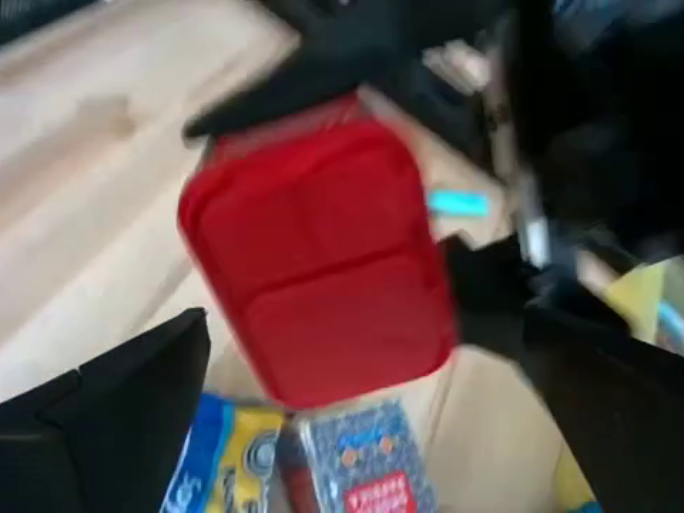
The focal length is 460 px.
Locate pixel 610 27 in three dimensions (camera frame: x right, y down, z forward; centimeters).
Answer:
(6.4, -5.4, 10.9)

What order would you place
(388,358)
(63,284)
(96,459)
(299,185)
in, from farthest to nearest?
(63,284)
(388,358)
(299,185)
(96,459)

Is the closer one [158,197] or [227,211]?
[227,211]

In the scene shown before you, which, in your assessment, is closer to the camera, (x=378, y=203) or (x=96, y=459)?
(x=96, y=459)

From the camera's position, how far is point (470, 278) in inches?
5.89

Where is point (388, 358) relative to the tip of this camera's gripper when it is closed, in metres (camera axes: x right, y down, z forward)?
(0.002, 0.006, 0.000)

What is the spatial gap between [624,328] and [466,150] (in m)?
0.356

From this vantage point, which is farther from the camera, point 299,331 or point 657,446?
point 299,331

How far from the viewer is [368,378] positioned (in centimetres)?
11.2

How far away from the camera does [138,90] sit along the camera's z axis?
13.38 inches

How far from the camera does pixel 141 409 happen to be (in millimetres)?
75

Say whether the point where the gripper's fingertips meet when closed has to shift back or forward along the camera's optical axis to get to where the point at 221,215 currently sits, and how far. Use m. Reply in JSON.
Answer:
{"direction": "back", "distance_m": 0.022}

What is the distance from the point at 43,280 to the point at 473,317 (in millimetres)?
230

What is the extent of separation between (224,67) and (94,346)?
257 millimetres

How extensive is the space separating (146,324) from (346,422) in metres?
0.126

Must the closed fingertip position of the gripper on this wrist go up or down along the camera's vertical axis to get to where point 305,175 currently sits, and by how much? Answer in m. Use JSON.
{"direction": "up", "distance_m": 0.033}

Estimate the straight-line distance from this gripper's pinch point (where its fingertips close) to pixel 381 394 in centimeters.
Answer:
20.8

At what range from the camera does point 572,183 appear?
12.0 cm

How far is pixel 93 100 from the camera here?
31.8 centimetres

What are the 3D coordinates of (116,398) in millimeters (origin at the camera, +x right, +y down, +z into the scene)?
(-33, 21, 67)

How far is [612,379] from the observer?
80mm

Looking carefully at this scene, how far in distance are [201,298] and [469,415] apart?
0.201 metres

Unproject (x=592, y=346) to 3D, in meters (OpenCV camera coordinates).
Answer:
(0.045, 0.016, 0.085)

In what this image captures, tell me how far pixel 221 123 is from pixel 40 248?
20.1 centimetres

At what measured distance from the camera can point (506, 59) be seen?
0.120m

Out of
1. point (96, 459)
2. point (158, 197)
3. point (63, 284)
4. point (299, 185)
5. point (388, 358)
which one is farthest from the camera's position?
point (158, 197)

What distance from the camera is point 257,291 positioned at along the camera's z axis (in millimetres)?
97
